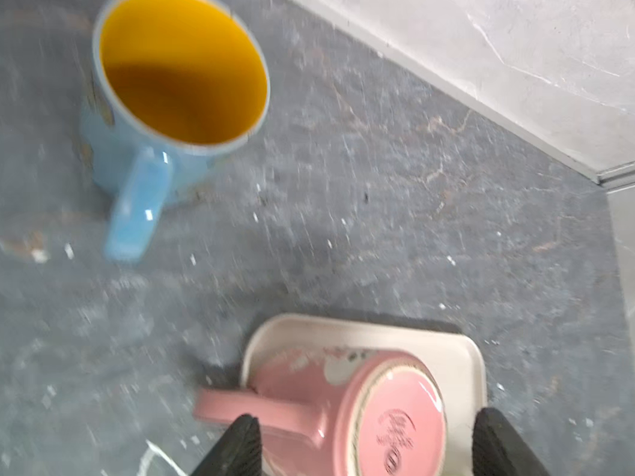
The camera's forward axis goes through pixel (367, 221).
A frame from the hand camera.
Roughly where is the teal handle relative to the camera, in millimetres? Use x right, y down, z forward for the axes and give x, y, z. -107, -6, 190
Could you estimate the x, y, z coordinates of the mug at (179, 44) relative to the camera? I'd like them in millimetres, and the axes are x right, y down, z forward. -111, -89, 236
